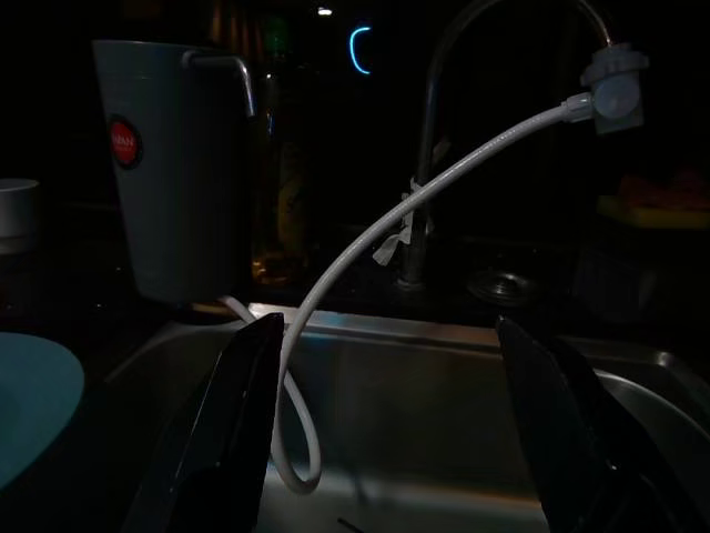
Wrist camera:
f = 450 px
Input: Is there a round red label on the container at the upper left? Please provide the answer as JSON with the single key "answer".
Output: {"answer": "yes"}
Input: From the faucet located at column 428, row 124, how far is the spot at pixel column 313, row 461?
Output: 32.8 cm.
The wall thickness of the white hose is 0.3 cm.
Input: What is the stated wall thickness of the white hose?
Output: 0.3 cm
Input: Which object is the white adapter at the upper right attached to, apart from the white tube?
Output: The end of the curved metal spout
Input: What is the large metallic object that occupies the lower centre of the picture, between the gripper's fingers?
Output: It is a stainless steel sink basin.
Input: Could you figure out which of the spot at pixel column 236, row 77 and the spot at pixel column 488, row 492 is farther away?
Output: The spot at pixel column 488, row 492.
